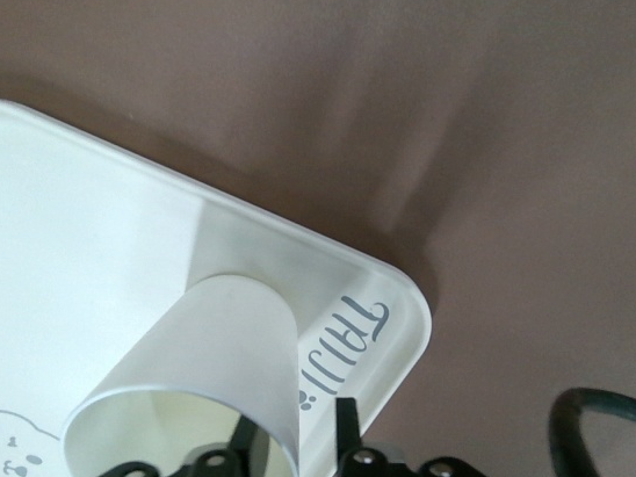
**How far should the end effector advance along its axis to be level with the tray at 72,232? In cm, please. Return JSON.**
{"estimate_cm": 4.3}

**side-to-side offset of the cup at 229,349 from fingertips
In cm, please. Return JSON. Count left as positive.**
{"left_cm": 2.3}

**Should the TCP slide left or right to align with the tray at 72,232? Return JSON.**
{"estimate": "left"}

